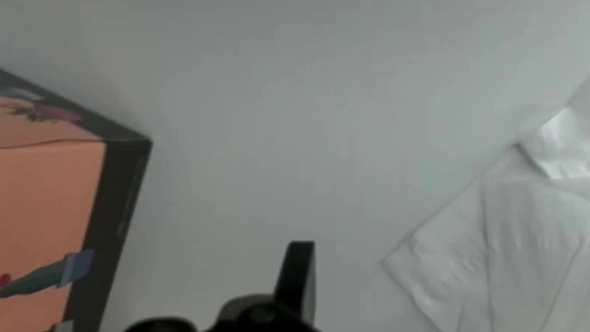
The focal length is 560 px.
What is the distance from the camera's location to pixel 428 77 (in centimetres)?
26.8

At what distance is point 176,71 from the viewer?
0.319 meters

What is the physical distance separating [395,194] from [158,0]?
0.166 metres

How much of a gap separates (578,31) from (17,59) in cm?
31.2

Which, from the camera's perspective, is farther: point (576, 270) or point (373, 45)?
point (373, 45)

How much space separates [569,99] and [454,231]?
0.082 metres

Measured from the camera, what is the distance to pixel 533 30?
0.248m

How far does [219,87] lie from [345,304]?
135 millimetres

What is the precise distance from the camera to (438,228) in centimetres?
27.0

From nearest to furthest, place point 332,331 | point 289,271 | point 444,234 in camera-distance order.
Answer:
point 289,271, point 444,234, point 332,331

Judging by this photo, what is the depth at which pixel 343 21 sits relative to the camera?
0.281 metres

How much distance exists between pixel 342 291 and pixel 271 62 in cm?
12.6

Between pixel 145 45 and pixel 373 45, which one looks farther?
pixel 145 45

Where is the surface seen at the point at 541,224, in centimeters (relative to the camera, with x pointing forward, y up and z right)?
(24.9, -2.7, 11.6)

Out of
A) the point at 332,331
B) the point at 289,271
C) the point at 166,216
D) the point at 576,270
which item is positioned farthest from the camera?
the point at 166,216

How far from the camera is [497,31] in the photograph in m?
0.254

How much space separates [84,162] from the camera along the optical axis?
0.936 ft

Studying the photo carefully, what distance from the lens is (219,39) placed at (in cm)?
30.7

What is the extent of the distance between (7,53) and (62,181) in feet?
0.417

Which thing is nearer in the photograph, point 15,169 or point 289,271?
point 289,271

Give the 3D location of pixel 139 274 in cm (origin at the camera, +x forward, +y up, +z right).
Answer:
(34.2, -6.5, -9.2)

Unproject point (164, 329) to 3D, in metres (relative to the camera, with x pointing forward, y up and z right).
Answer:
(0.109, -0.031, -0.025)

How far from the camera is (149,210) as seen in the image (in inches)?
13.17
